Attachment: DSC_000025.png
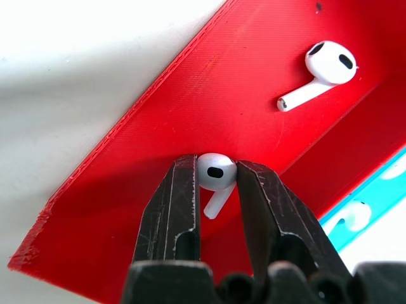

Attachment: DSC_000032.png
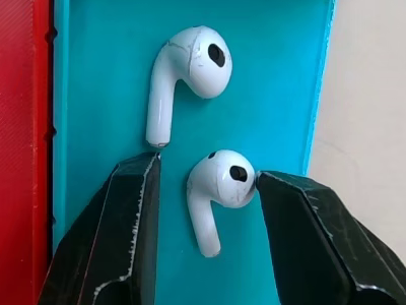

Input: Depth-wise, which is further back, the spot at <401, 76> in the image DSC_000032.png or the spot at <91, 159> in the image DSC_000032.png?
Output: The more distant is the spot at <401, 76> in the image DSC_000032.png.
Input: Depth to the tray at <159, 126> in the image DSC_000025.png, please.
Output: I'd estimate 9.9 cm.
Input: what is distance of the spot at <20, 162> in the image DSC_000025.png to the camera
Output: The spot at <20, 162> in the image DSC_000025.png sits about 9.6 cm away.
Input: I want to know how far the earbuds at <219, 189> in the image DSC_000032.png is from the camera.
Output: Its depth is about 10.3 cm.
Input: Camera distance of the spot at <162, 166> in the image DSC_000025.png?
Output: Maybe 10.5 cm.
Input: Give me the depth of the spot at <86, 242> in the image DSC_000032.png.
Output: Approximately 7.2 cm.
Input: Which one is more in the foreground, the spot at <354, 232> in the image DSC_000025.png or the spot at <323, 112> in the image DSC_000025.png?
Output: The spot at <323, 112> in the image DSC_000025.png is the nearer one.
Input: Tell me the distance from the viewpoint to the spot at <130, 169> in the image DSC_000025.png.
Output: 10.3 cm or so.
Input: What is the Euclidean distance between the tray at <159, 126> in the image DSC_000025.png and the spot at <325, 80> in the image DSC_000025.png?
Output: Around 6.5 cm, point to point.
